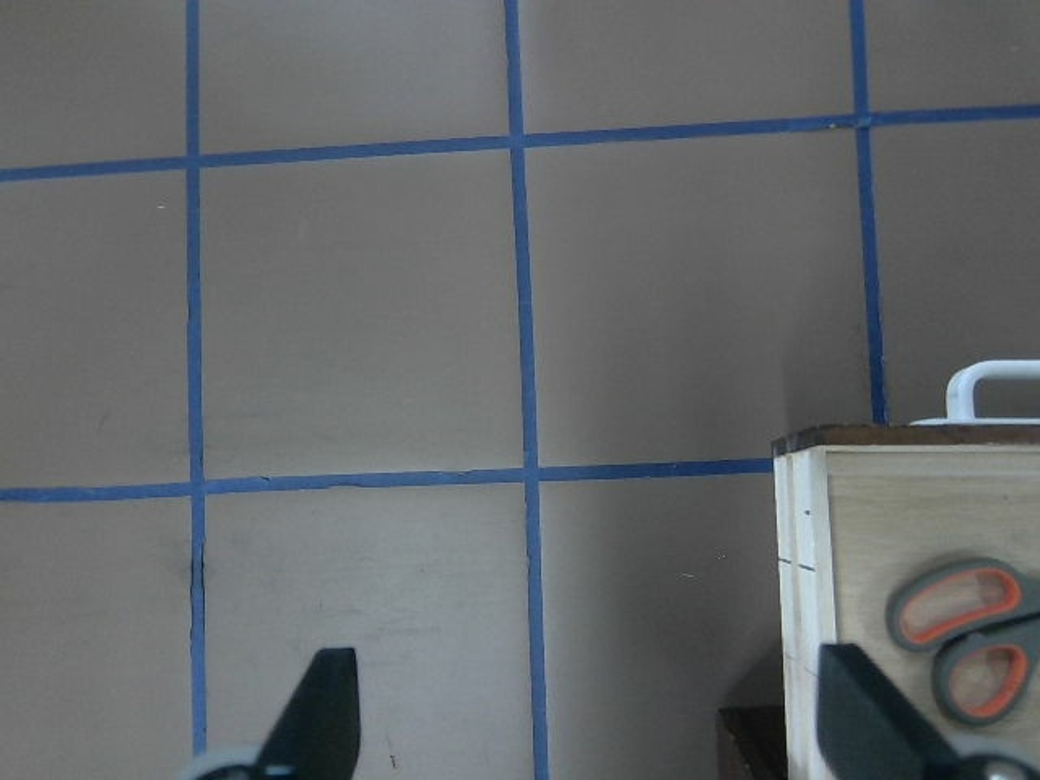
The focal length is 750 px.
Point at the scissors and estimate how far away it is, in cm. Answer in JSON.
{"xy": [972, 608], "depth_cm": 38.9}
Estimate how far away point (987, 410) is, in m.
0.514
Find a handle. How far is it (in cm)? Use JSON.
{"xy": [983, 670], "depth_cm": 38.7}
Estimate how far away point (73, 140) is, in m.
0.567
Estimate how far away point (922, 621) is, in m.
0.390
